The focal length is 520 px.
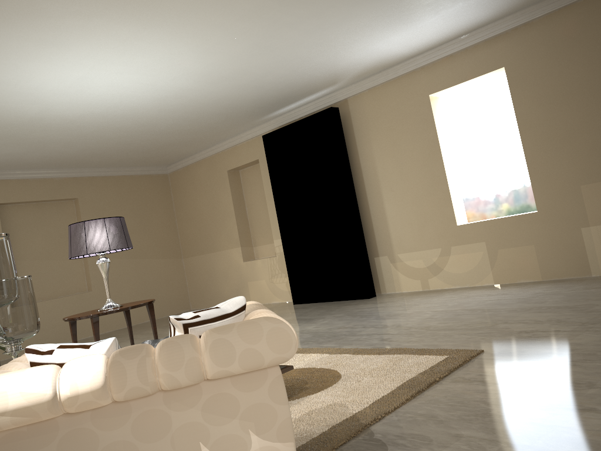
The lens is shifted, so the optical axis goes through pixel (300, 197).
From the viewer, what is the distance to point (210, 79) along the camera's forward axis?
4.82 metres

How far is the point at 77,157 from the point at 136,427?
6122mm

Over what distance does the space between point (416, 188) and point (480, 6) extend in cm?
187

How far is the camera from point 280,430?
137 cm

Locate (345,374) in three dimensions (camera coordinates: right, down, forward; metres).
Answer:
(0.24, 0.92, 2.71)

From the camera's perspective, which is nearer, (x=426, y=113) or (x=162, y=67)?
(x=162, y=67)

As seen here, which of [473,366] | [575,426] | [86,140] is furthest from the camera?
[86,140]

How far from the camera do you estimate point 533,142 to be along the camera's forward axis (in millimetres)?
4580

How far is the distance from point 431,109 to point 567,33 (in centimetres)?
137

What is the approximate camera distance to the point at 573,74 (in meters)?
4.33

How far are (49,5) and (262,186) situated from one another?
451 centimetres

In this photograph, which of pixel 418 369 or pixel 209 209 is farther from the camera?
pixel 209 209

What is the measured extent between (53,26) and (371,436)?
9.95 ft

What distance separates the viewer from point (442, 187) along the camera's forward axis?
205 inches

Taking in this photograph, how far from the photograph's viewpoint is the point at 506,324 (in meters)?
3.21

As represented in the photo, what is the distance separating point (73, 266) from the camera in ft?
24.0

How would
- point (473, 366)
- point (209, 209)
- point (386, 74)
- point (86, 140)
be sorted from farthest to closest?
point (209, 209) > point (86, 140) > point (386, 74) > point (473, 366)

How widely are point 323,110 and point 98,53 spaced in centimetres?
295

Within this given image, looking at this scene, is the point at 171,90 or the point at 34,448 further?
the point at 171,90

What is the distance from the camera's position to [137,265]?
7.84 m

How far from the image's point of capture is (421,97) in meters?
5.30

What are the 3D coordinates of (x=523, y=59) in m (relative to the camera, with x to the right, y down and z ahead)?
(1.97, -1.22, 4.59)

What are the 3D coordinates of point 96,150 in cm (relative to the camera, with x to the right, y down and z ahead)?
(-260, -60, 663)
